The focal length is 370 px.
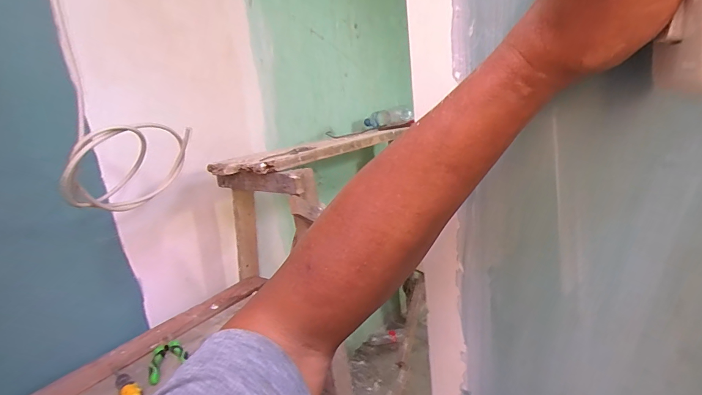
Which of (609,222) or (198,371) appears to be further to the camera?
(609,222)

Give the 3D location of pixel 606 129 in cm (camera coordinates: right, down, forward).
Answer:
(17.2, -4.5, 24.8)

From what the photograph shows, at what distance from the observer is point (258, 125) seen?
134.3 centimetres

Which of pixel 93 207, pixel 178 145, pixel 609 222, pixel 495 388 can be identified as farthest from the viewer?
pixel 178 145

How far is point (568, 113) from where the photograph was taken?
260 millimetres

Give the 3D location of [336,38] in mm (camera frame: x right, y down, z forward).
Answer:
(-64, -676, 1570)

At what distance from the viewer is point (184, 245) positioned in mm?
1192

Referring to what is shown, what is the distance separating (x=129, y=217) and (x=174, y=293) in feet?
1.129

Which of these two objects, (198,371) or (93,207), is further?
(93,207)

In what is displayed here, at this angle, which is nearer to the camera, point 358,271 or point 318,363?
point 358,271

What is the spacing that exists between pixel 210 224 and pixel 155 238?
18.0 cm

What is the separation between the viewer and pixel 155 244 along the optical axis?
43.70 inches

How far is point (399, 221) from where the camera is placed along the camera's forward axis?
241 millimetres

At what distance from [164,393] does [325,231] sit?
14.0 cm

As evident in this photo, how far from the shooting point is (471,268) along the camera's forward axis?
34.9 centimetres

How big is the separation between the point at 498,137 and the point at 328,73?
1405 mm

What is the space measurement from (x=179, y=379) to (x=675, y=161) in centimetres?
33.4

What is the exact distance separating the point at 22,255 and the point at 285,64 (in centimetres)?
99.1

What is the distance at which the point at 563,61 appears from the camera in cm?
19.1

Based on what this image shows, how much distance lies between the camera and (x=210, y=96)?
1244mm

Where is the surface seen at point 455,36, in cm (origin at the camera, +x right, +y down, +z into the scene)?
(8.5, -13.1, 30.0)

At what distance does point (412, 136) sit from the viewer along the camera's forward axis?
237mm

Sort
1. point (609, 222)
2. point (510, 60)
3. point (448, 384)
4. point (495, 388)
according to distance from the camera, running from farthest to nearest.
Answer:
point (448, 384), point (495, 388), point (609, 222), point (510, 60)
